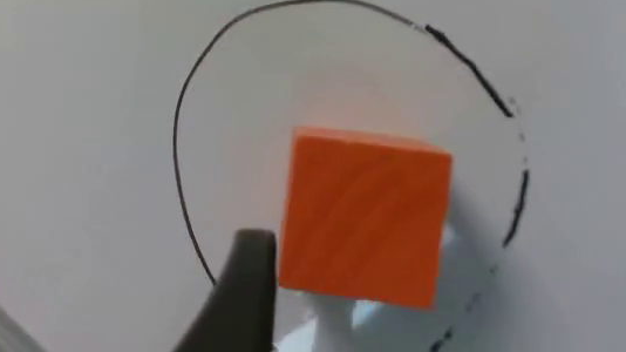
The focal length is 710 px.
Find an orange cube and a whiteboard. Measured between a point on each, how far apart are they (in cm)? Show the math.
Orange cube: pixel (366, 194), depth: about 21.8 cm
Whiteboard: pixel (38, 47), depth: about 27.6 cm
Offset in the image plane: about 12.6 cm
Depth offset = 27.6 - 21.8 = 5.8 cm
Total distance = sqrt(offset in the image plane^2 + depth offset^2) = sqrt(12.6^2 + 5.8^2) = 13.9 cm
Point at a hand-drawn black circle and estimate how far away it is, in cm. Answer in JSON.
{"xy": [504, 106], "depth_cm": 26.7}
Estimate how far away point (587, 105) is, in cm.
26.7
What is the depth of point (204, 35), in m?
0.271
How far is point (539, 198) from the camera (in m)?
0.268
